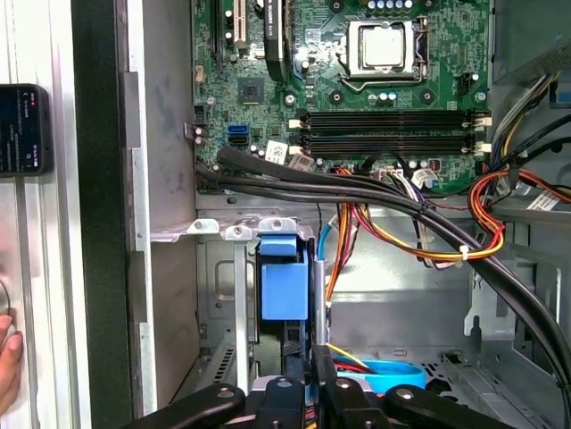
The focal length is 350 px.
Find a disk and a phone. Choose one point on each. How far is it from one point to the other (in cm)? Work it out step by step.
Disk: pixel (284, 288), depth ≈ 16.5 cm
Phone: pixel (22, 130), depth ≈ 30.9 cm
Gap in the image plane ≈ 25.7 cm
Depth gap = 30.9 - 16.5 = 14.4 cm
Straight-line distance = sqrt(gap in the image plane^2 + depth gap^2) = sqrt(25.7^2 + 14.4^2) = 29.5 cm
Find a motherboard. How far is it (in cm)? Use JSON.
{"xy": [384, 80], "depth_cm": 29.2}
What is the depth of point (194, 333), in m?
0.30
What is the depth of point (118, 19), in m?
0.14
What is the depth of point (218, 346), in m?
0.32
